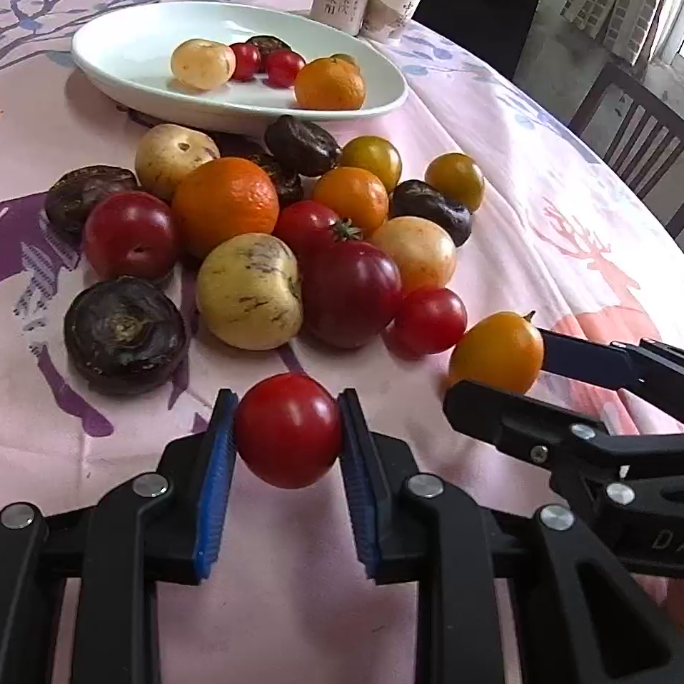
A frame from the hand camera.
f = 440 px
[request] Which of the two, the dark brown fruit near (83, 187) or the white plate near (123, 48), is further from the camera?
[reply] The white plate.
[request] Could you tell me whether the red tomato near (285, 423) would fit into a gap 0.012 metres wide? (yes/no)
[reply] No.
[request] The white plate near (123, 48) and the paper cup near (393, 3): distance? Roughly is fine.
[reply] 0.33 metres.
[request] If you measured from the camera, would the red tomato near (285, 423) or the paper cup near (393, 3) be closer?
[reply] The red tomato.
